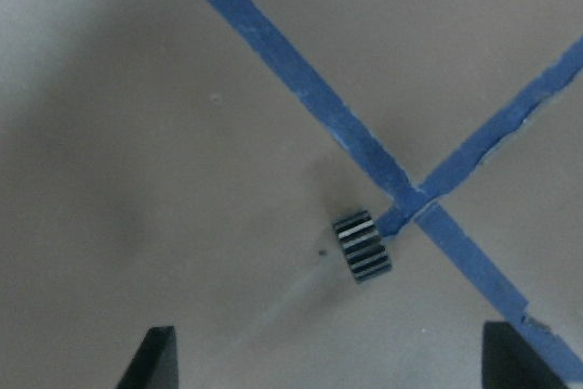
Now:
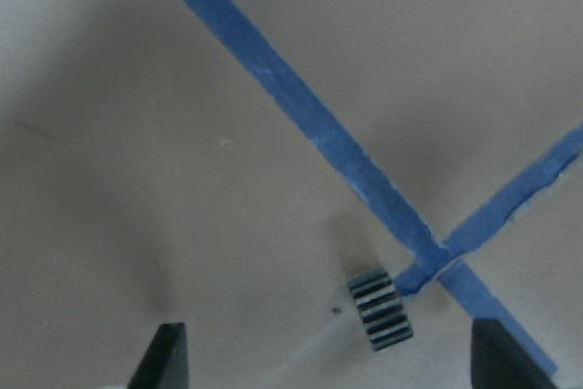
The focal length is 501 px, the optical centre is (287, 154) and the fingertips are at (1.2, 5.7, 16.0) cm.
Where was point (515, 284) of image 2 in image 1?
[486, 224]
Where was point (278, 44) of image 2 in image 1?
[263, 5]
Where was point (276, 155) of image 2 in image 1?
[262, 108]
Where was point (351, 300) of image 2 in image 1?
[336, 243]
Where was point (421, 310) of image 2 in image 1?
[401, 250]
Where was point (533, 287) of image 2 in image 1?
[504, 227]
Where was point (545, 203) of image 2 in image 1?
[512, 147]
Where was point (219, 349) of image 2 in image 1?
[212, 292]
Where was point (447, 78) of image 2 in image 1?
[419, 33]
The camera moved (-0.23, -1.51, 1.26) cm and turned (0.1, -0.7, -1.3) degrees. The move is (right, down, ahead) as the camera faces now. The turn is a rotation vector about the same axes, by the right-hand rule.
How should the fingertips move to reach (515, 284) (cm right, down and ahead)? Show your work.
Same point in image 1: (486, 224)
Lens distortion: small
With the camera's turn undone = (486, 224) rotated by (-0.1, 0.7, 1.3) degrees = (492, 230)
Disparity in y = 230 - 284 = -54 px
Pixels from centre = 230 - 154 = 76 px
Depth = (focal length * move down - pixels from centre * move ahead) / disparity = (501 * (-1.51) - 76 * 1.26) / (-54) = (-756.51 - 95.76) / (-54) = -852.27 / (-54) = 15.8 cm
Right of the camera = (x - centre x) * depth / focal length = (515 - 287) * 15.8 / 501 = 7.2 cm
Down from the camera = (y - centre y) * depth / focal length = (284 - 154) * 15.8 / 501 = 4.1 cm
Offset = (right, down, depth) - fingertips = (7.2, 4.1, 15.8) - (1.2, 5.7, 16.0) = (6.0, -1.6, -0.2) cm
Would closing now pinch that exact spot? no
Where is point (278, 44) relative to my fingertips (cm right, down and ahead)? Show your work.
Same point in image 1: (263, 5)
Lens distortion: small
With the camera's turn undone = (263, 5) rotated by (-0.1, 0.7, 1.3) degrees = (273, 6)
Disparity in y = 6 - 44 = -38 px
Pixels from centre = 6 - 154 = -148 px
Depth = (focal length * move down - pixels from centre * move ahead) / disparity = (501 * (-1.51) - (-148) * 1.26) / (-38) = (-756.51 - (-186.48)) / (-38) = -570.03 / (-38) = 15.0 cm
Right of the camera = (x - centre x) * depth / focal length = (278 - 287) * 15.0 / 501 = -0.3 cm
Down from the camera = (y - centre y) * depth / focal length = (44 - 154) * 15.0 / 501 = -3.3 cm
Offset = (right, down, depth) - fingertips = (-0.3, -3.3, 15.0) - (1.2, 5.7, 16.0) = (-1.5, -9.0, -1.0) cm
Would closing now pinch that exact spot? no
